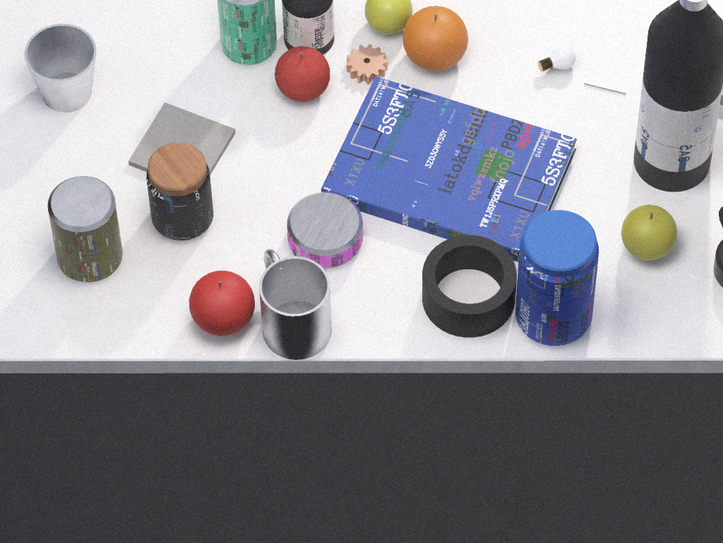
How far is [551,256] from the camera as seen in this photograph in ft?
10.16

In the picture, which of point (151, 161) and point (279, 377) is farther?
point (279, 377)

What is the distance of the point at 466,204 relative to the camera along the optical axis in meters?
3.29

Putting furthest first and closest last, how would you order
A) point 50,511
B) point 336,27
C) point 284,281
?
point 50,511 → point 336,27 → point 284,281

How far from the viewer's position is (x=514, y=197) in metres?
3.30

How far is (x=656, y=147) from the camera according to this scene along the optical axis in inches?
128.62

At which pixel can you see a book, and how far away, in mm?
[448, 165], 3324 mm

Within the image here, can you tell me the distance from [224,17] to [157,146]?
0.17 metres

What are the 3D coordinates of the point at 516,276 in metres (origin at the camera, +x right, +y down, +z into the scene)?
(0.170, 0.006, 3.210)

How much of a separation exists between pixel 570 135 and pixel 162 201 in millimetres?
488

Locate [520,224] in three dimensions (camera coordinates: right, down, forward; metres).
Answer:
(0.179, -0.053, 3.280)

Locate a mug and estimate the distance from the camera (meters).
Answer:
[294,306], 3.244 meters

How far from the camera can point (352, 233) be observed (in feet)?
10.69

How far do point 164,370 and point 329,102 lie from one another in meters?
0.39

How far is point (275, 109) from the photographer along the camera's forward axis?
339.6 centimetres

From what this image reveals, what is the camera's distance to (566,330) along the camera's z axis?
3.19m

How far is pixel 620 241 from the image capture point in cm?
329.1

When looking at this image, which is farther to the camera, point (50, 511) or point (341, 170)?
point (50, 511)

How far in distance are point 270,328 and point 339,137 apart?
0.30m
